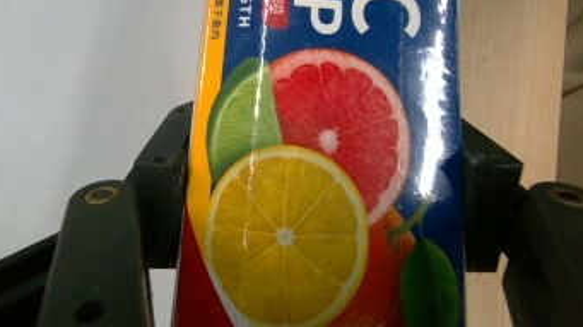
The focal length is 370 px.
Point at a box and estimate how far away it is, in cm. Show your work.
Pixel: (323, 228)
Opposite edges: (194, 121), (459, 121)
Size in the image = 459 − 194 = 265 px
Real size ≈ 5.3 cm
Distance from the camera = focal length × real size ÷ size in the image = 370 × 5.3 ÷ 265 = 7.4 cm
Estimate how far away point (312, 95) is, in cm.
7.3
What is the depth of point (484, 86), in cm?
21.4
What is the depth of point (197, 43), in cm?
19.3
